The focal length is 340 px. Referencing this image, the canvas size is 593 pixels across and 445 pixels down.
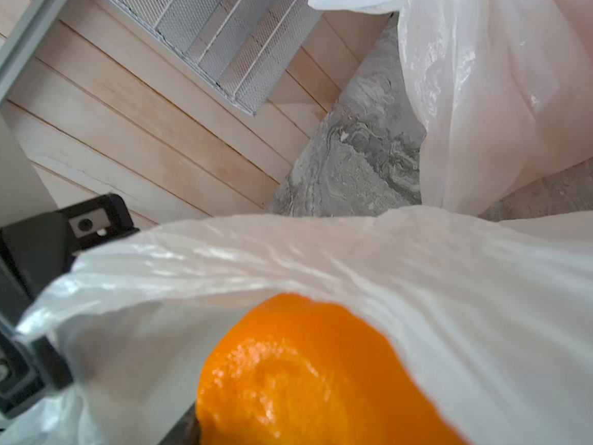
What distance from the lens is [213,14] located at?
1.841 feet

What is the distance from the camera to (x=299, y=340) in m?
0.079

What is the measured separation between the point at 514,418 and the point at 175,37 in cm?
62.0

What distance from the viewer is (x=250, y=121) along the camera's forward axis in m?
0.713

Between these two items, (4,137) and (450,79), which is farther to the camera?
(450,79)

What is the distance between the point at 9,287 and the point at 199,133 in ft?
1.962

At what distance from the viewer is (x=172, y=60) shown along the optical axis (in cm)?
63.1

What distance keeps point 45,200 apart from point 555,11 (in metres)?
0.304

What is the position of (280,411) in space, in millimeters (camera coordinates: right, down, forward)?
(-3, 39, 77)

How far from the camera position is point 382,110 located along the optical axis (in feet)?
1.832

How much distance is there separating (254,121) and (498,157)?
0.542 m

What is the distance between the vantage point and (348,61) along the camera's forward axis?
73.2 cm

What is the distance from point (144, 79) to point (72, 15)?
0.393ft

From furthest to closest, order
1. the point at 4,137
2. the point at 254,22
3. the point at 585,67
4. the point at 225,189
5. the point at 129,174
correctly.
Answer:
the point at 225,189 → the point at 129,174 → the point at 254,22 → the point at 585,67 → the point at 4,137

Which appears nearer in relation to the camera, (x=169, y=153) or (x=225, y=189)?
(x=169, y=153)

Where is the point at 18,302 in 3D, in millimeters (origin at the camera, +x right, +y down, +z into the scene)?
(-89, 24, 124)

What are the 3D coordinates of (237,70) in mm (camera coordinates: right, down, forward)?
(-96, -239, 592)

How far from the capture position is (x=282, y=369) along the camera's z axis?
0.078m

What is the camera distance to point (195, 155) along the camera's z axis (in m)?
0.702

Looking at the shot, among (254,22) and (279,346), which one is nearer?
(279,346)

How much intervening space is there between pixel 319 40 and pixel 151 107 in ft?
1.129

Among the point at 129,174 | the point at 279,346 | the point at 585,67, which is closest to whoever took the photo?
the point at 279,346

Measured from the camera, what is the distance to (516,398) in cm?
7.3
